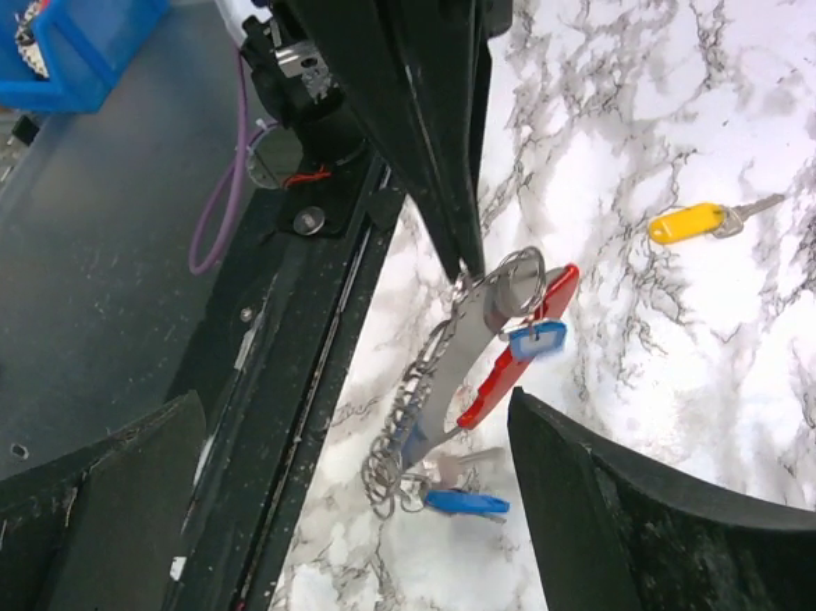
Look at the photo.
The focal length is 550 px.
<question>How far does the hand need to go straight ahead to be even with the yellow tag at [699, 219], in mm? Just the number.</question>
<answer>227</answer>
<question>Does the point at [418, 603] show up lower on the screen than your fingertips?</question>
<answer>yes</answer>
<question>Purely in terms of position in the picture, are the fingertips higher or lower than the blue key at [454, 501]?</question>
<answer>higher</answer>
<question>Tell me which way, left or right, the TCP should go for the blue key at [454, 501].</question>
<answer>right</answer>
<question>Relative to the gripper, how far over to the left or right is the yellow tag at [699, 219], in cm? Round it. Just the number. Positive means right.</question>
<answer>24</answer>
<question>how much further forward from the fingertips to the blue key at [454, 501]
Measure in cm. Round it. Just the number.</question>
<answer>6</answer>
